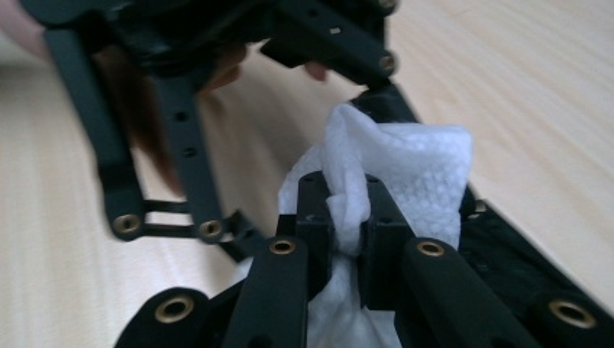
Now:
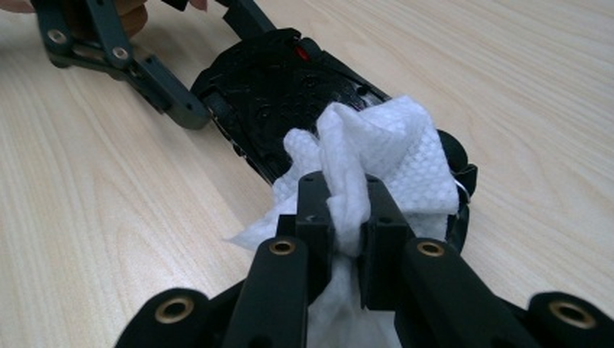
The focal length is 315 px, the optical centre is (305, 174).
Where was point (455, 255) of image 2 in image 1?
on the gripper
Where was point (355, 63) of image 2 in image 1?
[498, 178]
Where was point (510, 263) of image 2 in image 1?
out of view
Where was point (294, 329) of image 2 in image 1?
on the gripper
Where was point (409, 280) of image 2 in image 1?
on the gripper
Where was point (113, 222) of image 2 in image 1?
out of view
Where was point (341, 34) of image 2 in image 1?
[475, 126]
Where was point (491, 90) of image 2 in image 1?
out of view
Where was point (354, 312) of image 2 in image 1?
moved
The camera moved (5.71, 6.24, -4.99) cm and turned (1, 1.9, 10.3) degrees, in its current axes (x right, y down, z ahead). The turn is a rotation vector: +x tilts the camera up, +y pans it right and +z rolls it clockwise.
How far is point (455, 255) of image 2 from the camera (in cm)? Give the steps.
Match in image 1: it moves with the camera, so can't triangulate
Depth ≈ 6.5 cm
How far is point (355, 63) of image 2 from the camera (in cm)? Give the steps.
Match in image 1: (498, 178)
Lens distortion: small
Without the rotation = (498, 178) rotated by (-1, -1.9, -10.3) degrees = (482, 150)
Parallax in x = 482 - 355 = 127 px
Pixels from centre = 482 - 305 = 177 px
Depth = (focal length · move right - pixels from centre · move ahead) / parallax = (315 · 5.71 - 177 · (-4.99)) / 127 = (1798.65 - (-883.23)) / 127 = 2681.88 / 127 = 21.1 cm
